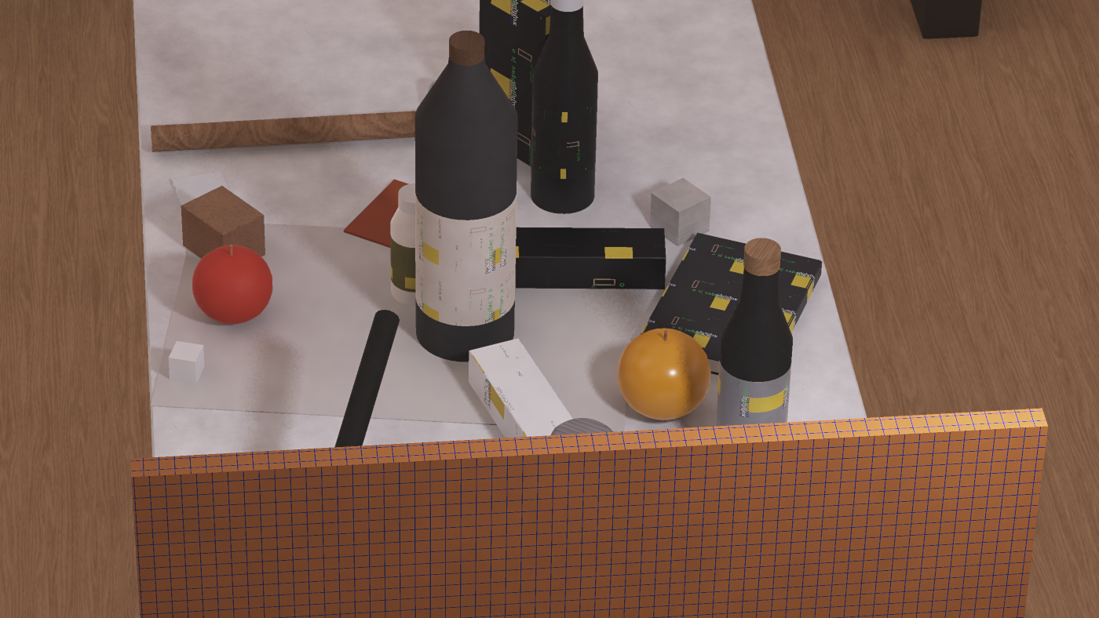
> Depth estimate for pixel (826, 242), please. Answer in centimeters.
478
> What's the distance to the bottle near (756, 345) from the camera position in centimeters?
318
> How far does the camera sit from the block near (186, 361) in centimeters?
335
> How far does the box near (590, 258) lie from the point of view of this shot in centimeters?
346
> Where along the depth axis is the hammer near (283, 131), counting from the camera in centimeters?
364
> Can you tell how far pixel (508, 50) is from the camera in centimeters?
358
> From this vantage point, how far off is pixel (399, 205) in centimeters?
341
